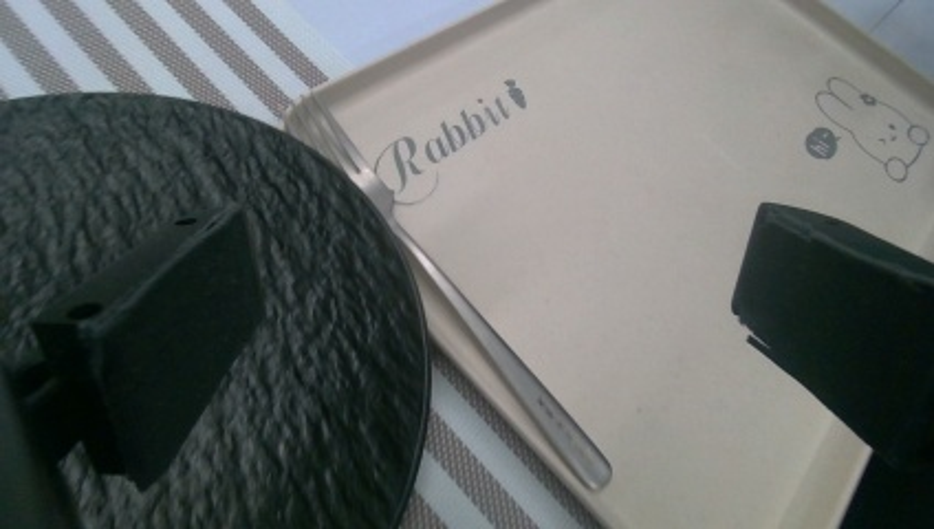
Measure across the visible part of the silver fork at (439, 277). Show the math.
True size: about 19.2 cm
Edges: (296, 106), (609, 480)
Size in pixels = sqrt((609 - 296)^2 + (480 - 106)^2) = 488 px
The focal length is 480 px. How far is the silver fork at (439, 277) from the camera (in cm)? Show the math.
Depth = focal length * true size / size in pixels = 480 * 19.2 / 488 = 18.9 cm
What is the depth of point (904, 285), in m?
0.062
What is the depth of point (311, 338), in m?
0.160
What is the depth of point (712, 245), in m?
0.233
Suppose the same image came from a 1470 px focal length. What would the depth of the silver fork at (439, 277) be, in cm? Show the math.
Depth = focal length * true size / size in pixels = 1470 * 19.2 / 488 = 57.8 cm
